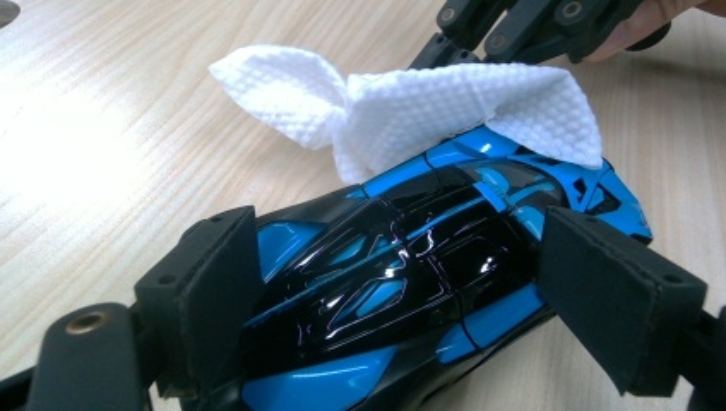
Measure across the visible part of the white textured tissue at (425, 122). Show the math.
True span ≈ 11.9 cm
Opposite edges: (244, 109), (597, 136)
Span in pixels = √((597 - 244)² + (136 - 109)²) = 354 px
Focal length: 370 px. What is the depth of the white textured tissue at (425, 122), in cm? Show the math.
Depth = focal length · true span / span in pixels = 370 · 11.9 / 354 = 12.4 cm
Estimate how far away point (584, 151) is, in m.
0.110
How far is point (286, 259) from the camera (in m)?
0.092
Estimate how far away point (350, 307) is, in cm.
8.2
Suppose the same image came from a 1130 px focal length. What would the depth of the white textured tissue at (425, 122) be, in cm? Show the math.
Depth = focal length · true span / span in pixels = 1130 · 11.9 / 354 = 38.0 cm
